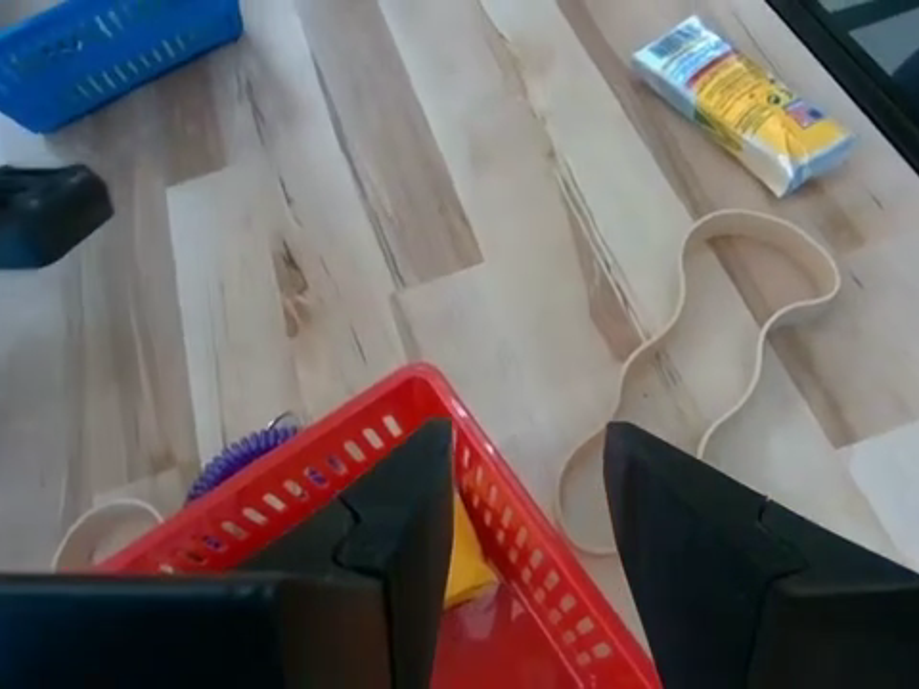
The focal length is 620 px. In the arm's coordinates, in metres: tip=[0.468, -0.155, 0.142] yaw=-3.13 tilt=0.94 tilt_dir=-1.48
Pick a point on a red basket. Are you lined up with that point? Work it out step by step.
Red basket: pixel (540, 638)
Where the gripper would land if lowered straight down: (537, 549)
Gap right in the picture ~ -0.001 m
Gap up in the picture ~ -0.013 m
Picture right, in the arm's axes = (cos(yaw), sin(yaw)) = (cos(-3.13), sin(-3.13)) = (-1.000, -0.012)
Picture up, in the arm's axes = (-sin(yaw), cos(yaw)) = (0.012, -1.000)
Move = gap right * picture right + gap up * picture up = -0.001 * (-1.000, -0.012) + (-0.013) * (0.012, -1.000) = (0.001, 0.013) m
Goal = tip + move = (0.468, -0.155) + (0.001, 0.013) = (0.469, -0.142) m
Distance to move = sqrt(0.001**2 + 0.013**2) = 0.013 m
Lined up (within 0.02 m)? 0.013 < 0.02, so yes
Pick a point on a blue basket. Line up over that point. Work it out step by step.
Blue basket: pixel (69, 60)
Where the gripper would land if lowered straight down: (537, 549)
Gap right in the picture ~ -0.215 m
Gap up in the picture ~ 0.241 m
Picture right, in the arm's axes = (cos(yaw), sin(yaw)) = (cos(-3.13), sin(-3.13)) = (-1.000, -0.012)
Picture up, in the arm's axes = (-sin(yaw), cos(yaw)) = (0.012, -1.000)
Move = gap right * picture right + gap up * picture up = -0.215 * (-1.000, -0.012) + 0.241 * (0.012, -1.000) = (0.218, -0.238) m
Goal = tip + move = (0.468, -0.155) + (0.218, -0.238) = (0.686, -0.393) m
Distance to move = sqrt(0.218**2 + (-0.238)**2) = 0.323 m
Lined up already (within 0.02 m)? 0.323 >= 0.02, so no
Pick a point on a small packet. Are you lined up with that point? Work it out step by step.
Small packet: pixel (766, 125)
Where the gripper would land if lowered straight down: (537, 549)
Gap right in the picture ~ 0.103 m
Gap up in the picture ~ 0.169 m
Picture right, in the arm's axes = (cos(yaw), sin(yaw)) = (cos(-3.13), sin(-3.13)) = (-1.000, -0.012)
Picture up, in the arm's axes = (-sin(yaw), cos(yaw)) = (0.012, -1.000)
Move = gap right * picture right + gap up * picture up = 0.103 * (-1.000, -0.012) + 0.169 * (0.012, -1.000) = (-0.101, -0.170) m
Goal = tip + move = (0.468, -0.155) + (-0.101, -0.170) = (0.367, -0.325) m
Distance to move = sqrt((-0.101)**2 + (-0.170)**2) = 0.198 m
Lined up (within 0.02 m)? 0.198 >= 0.02, so no
